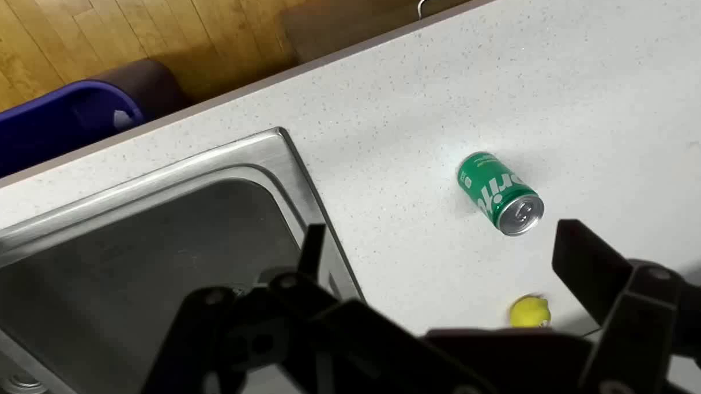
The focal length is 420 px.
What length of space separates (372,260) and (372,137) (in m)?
0.181

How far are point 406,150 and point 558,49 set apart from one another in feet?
0.681

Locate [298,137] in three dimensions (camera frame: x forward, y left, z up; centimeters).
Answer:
(46.4, 5.7, 6.5)

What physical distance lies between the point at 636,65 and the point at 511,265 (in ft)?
1.034

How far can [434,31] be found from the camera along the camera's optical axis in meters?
0.435

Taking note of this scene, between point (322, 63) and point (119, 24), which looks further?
point (119, 24)

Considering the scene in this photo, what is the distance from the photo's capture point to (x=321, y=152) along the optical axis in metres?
0.478

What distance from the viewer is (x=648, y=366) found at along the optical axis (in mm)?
73

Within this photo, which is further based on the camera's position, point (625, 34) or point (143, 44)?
point (143, 44)

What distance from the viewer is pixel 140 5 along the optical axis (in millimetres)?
1117

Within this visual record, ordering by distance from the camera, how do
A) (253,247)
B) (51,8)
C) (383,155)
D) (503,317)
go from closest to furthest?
(383,155) → (253,247) → (503,317) → (51,8)

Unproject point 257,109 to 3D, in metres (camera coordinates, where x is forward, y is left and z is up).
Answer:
(0.439, 0.096, 0.091)

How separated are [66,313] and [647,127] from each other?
804 millimetres

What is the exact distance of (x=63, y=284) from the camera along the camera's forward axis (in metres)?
0.520

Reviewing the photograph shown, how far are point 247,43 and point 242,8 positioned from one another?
0.093m

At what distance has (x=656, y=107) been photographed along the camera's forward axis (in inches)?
21.31

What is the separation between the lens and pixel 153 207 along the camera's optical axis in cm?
47.4

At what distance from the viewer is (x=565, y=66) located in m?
0.486

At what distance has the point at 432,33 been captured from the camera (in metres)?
0.435

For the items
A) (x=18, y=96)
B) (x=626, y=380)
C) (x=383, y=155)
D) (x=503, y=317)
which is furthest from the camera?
(x=18, y=96)

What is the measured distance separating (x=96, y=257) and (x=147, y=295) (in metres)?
0.092

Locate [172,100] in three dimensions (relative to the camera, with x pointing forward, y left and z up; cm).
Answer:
(112.2, 47.2, 25.6)

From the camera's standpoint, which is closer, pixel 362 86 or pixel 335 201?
pixel 362 86
